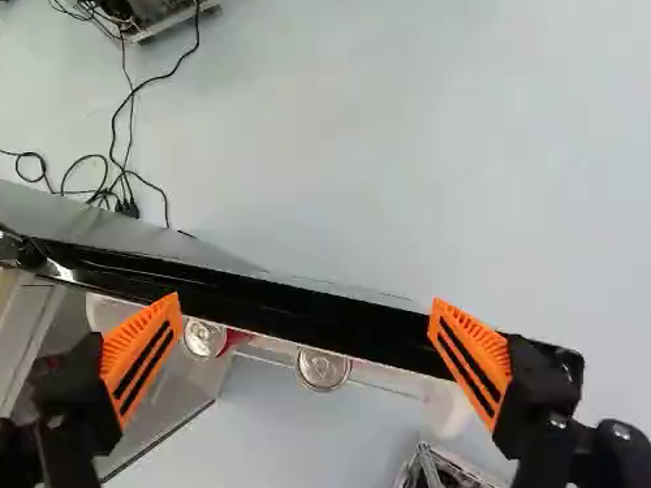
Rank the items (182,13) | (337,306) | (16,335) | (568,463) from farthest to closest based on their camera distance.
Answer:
(182,13), (16,335), (337,306), (568,463)

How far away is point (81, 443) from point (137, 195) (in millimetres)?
1324

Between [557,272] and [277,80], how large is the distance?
114.4cm

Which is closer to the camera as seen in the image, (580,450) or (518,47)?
(580,450)

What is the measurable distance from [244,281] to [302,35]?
1.246 m

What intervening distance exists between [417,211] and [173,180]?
91.9 centimetres

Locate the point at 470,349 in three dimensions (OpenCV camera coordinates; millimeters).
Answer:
(64, 47, 142)

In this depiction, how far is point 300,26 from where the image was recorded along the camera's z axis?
1186mm

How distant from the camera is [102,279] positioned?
10.83 inches

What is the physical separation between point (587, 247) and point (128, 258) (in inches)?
45.61

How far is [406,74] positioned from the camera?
3.579ft

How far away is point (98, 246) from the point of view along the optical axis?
0.295m

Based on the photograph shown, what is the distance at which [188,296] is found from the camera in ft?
0.862

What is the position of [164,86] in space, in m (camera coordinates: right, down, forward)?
(-0.676, -0.665, 1.253)

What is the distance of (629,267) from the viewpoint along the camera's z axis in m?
0.918

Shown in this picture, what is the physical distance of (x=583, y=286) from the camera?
931 mm

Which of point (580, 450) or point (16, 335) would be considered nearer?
point (580, 450)

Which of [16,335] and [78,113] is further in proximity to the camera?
[78,113]

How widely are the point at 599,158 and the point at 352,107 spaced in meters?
0.781

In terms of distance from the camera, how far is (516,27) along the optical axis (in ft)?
3.456

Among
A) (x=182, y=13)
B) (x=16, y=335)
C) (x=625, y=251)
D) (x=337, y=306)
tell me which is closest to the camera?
(x=337, y=306)

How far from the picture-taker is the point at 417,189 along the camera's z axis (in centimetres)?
103.8

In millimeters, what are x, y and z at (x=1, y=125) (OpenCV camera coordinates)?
(-1570, -576, 1379)
